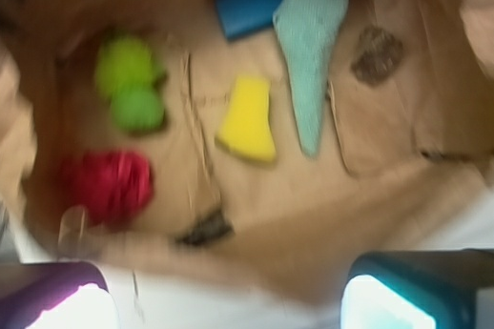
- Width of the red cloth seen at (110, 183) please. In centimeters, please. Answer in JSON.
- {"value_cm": 6.0}
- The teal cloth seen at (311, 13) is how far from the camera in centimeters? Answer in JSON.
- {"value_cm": 21.4}
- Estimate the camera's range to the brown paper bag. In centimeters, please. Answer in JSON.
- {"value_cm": 24.5}
